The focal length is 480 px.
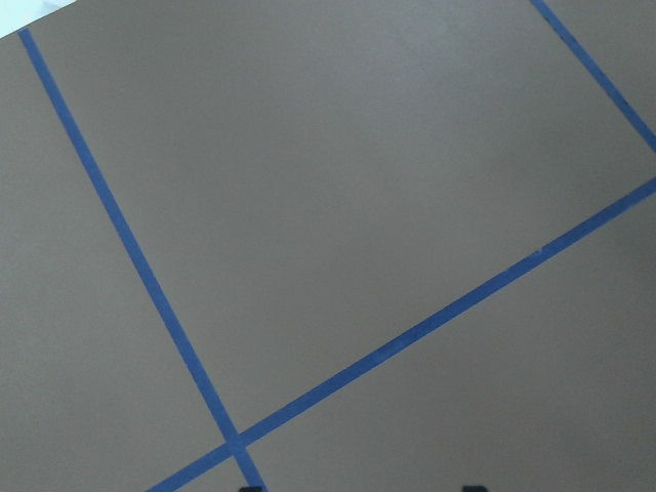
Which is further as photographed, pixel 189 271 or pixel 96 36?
pixel 96 36

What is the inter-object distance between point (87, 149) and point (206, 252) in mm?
135

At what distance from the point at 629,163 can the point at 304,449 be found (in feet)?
1.09

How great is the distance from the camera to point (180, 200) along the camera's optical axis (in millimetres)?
380

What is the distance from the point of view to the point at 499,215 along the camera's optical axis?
0.37m

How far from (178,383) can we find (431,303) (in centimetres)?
19.5

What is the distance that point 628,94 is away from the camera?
1.281 ft

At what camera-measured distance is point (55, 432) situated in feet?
1.12

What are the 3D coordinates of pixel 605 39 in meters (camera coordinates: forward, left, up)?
(0.402, -0.234, 0.178)

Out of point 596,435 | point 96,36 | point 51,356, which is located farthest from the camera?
point 96,36

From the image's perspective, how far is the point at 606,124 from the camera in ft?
1.26

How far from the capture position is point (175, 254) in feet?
1.21

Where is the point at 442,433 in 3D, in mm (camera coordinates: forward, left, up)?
(337, -80, -130)

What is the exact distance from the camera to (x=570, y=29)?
0.41 m

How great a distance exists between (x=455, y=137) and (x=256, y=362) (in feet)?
0.77

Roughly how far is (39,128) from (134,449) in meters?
0.27

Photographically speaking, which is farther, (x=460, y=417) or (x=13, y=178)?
(x=13, y=178)

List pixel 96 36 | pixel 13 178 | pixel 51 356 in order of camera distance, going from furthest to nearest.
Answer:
pixel 96 36, pixel 13 178, pixel 51 356

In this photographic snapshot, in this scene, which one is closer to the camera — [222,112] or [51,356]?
[51,356]

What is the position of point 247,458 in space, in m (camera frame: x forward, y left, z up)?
(0.336, 0.057, -0.148)

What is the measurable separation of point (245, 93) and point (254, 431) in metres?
0.27

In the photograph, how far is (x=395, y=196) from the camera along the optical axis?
0.38m

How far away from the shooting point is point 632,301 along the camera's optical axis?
35.3 cm
